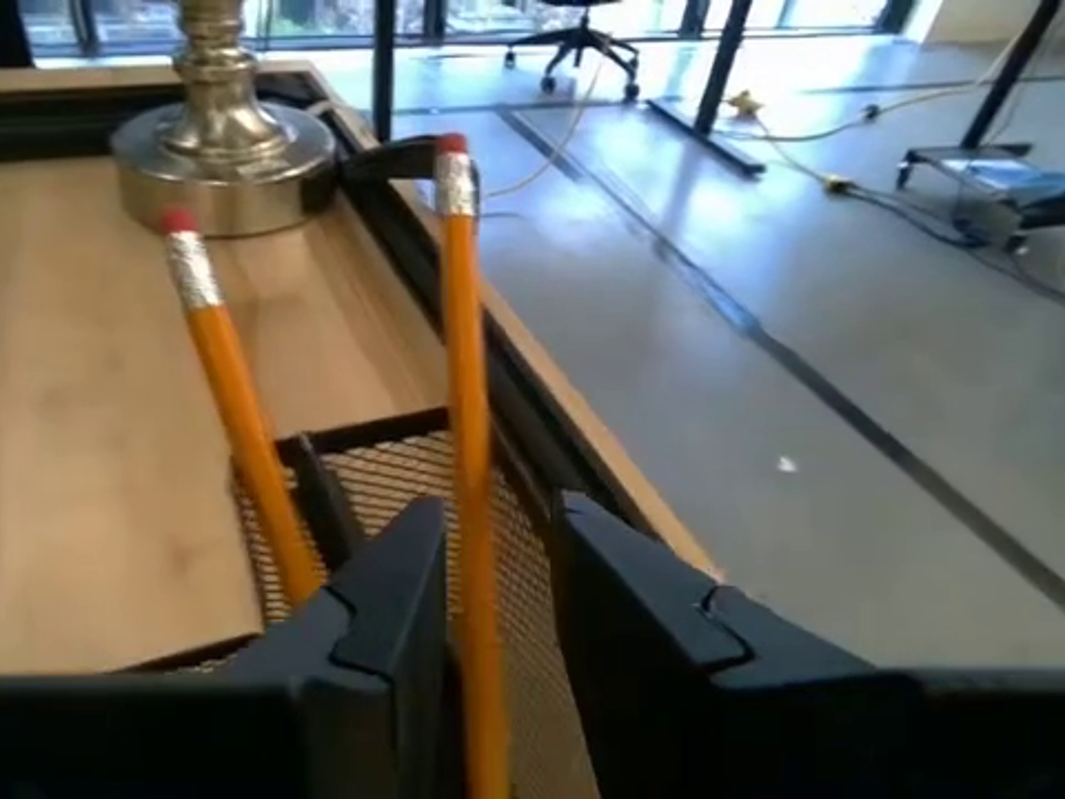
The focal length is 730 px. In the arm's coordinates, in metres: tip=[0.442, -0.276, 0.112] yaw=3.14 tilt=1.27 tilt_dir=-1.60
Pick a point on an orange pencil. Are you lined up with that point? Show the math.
Orange pencil: at (469, 447)
Where the gripper would land if lowered straight down: below the image
Error right in the image: about -0.007 m
Error up in the image: about 0.014 m
Image right, in the arm's axes = (cos(yaw), sin(yaw)) = (cos(3.14), sin(3.14)) = (-1.000, 0.002)
Image up, in the arm's axes = (-sin(yaw), cos(yaw)) = (-0.002, -1.000)
Move = error right * image right + error up * image up = -0.007 * (-1.000, 0.002) + 0.014 * (-0.002, -1.000) = (0.007, -0.014) m
Target = tip + move = (0.442, -0.276) + (0.007, -0.014) = (0.449, -0.290) m
Distance to move = sqrt(0.007^2 + (-0.014)^2) = 0.016 m
Lined up (within 0.02 m)? 0.016 < 0.02, so yes
